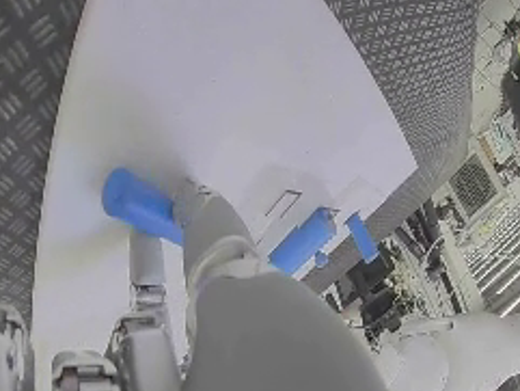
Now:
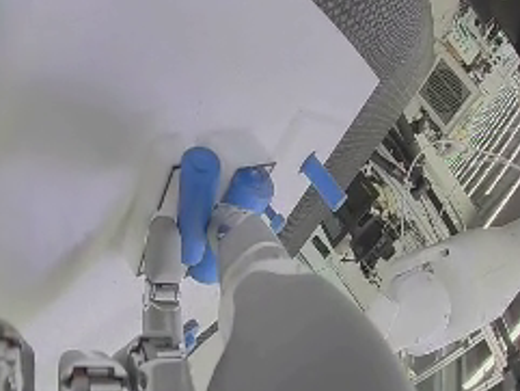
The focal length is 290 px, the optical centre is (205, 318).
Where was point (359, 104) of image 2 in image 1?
[398, 181]
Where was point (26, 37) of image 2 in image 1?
[254, 73]
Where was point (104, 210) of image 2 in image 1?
[231, 200]
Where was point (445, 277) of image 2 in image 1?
[447, 346]
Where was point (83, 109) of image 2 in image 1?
[256, 128]
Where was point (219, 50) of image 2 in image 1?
[330, 121]
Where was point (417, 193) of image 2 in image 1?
[432, 273]
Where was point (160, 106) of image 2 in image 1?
[289, 145]
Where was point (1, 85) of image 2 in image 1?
[230, 91]
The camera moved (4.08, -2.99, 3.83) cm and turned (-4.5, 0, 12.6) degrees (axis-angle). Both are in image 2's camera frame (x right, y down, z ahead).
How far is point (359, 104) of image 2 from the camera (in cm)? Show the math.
Same point in image 1: (398, 181)
Lens distortion: too large to triangulate
Depth ≈ 24.1 cm
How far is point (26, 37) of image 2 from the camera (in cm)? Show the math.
Same point in image 1: (254, 73)
Lens distortion: too large to triangulate
Depth ≈ 4.6 cm
